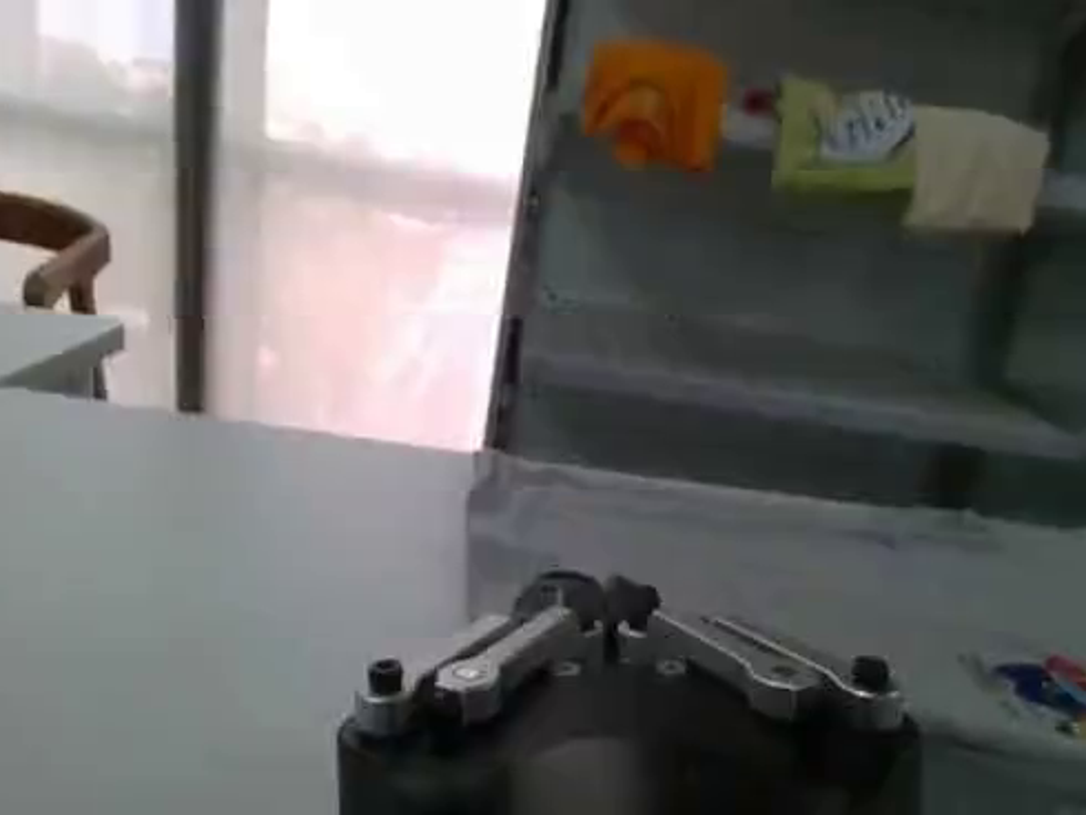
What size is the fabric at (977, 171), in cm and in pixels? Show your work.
Actual size ≈ 15.1 cm
Edges: (972, 228), (983, 113)
Size in pixels = √((983 - 972)² + (228 - 113)²) = 116 px
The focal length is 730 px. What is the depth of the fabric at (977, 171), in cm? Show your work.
Distance from the camera = focal length × actual size / size in pixels = 730 × 15.1 / 116 = 95.0 cm
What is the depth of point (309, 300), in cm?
159.5
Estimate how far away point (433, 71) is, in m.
1.442
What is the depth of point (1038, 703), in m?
0.346
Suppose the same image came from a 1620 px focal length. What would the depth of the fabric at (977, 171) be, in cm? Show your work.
Distance from the camera = focal length × actual size / size in pixels = 1620 × 15.1 / 116 = 210.9 cm
